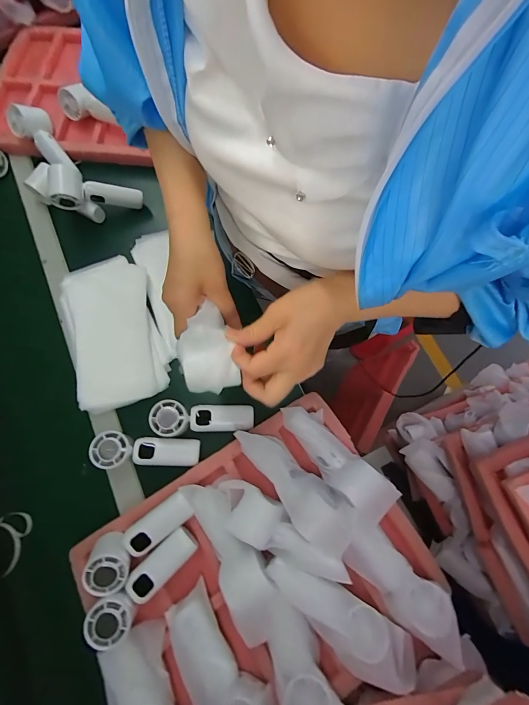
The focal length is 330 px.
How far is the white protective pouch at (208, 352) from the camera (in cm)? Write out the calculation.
Endpoints: (205, 300), (233, 387)
Physical size ≈ 9.2 cm
Apparent size = sqrt((233 - 205)^2 + (387 - 300)^2) = 91 px
Distance = focal length * physical size / apparent size = 330 * 9.2 / 91 = 33.4 cm
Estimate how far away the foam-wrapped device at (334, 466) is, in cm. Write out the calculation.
Endpoints: (283, 408), (387, 512)
Physical size ≈ 21.1 cm
Apparent size = sqrt((387 - 283)^2 + (512 - 408)^2) = 147 px
Distance = focal length * physical size / apparent size = 330 * 21.1 / 147 = 47.4 cm
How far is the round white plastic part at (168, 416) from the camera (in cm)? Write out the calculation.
Endpoints: (148, 418), (189, 418)
Physical size ≈ 6.1 cm
Apparent size = 189 - 148 = 41 px
Distance = focal length * physical size / apparent size = 330 * 6.1 / 41 = 49.1 cm
